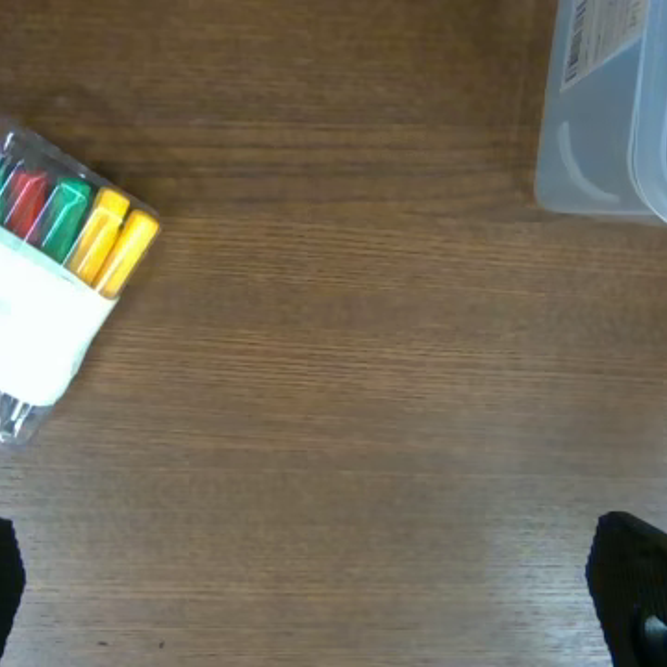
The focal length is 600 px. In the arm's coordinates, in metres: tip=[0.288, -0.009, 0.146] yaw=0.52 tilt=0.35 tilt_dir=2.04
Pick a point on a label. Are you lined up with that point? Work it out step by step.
Label: at (590, 47)
Going straight down, the gripper lands at: (299, 374)
Gap right in the image ≈ 0.101 m
Gap up in the image ≈ 0.123 m
Image right, in the arm's axes = (cos(yaw), sin(yaw)) = (cos(0.52), sin(0.52)) = (0.868, 0.497)
Image up, in the arm's axes = (-sin(yaw), cos(yaw)) = (-0.497, 0.868)
Move = gap right * image right + gap up * image up = 0.101 * (0.868, 0.497) + 0.123 * (-0.497, 0.868) = (0.027, 0.157) m
Target = tip + move = (0.288, -0.009) + (0.027, 0.157) = (0.315, 0.148) m
Distance to move = sqrt(0.027^2 + 0.157^2) = 0.159 m
Lined up (within 0.02 m)? 0.159 >= 0.02, so no
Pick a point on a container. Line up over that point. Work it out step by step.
Container: at (4, 293)
Going straight down, the gripper lands at: (299, 374)
Gap right in the image ≈ -0.107 m
Gap up in the image ≈ 0.034 m
Image right, in the arm's axes = (cos(yaw), sin(yaw)) = (cos(0.52), sin(0.52)) = (0.868, 0.497)
Image up, in the arm's axes = (-sin(yaw), cos(yaw)) = (-0.497, 0.868)
Move = gap right * image right + gap up * image up = -0.107 * (0.868, 0.497) + 0.034 * (-0.497, 0.868) = (-0.110, -0.024) m
Target = tip + move = (0.288, -0.009) + (-0.110, -0.024) = (0.178, -0.033) m
Distance to move = sqrt((-0.110)^2 + (-0.024)^2) = 0.113 m
Already lined up (within 0.02 m)? 0.113 >= 0.02, so no
